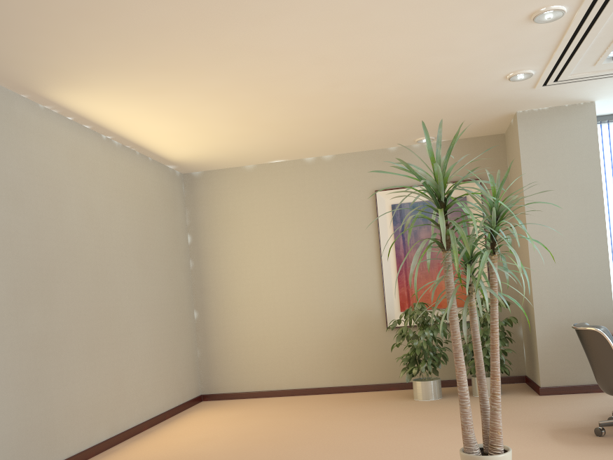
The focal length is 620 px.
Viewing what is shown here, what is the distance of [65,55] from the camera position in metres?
4.40

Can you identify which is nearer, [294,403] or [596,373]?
[596,373]

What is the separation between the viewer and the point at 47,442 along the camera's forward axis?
15.6 feet

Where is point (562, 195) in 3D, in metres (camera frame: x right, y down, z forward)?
(2.71, -0.36, 6.58)

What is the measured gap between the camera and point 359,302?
779cm

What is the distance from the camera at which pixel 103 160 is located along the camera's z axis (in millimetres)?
6272

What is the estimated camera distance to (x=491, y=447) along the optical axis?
2938 millimetres

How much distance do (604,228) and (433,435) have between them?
3.05 m

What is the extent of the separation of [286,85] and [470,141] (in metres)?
3.23

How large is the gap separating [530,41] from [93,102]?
356 cm

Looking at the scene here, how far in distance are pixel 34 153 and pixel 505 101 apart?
4.43 metres

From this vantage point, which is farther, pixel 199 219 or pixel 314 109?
pixel 199 219

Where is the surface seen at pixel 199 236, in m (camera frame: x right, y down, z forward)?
(-1.42, 0.09, 8.26)

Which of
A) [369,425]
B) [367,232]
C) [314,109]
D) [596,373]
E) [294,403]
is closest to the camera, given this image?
[596,373]

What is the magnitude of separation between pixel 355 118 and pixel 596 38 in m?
2.38

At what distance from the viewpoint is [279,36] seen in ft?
14.4

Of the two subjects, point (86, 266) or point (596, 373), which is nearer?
point (596, 373)

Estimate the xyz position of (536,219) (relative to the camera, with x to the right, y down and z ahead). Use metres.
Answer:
(2.45, -0.11, 6.60)

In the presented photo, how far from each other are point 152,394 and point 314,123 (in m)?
3.39

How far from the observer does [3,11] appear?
375 cm

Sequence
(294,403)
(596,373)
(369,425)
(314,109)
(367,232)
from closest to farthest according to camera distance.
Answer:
(596,373) < (369,425) < (314,109) < (294,403) < (367,232)

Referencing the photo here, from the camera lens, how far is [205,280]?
819 centimetres

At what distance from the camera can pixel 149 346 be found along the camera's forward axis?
6.74 meters
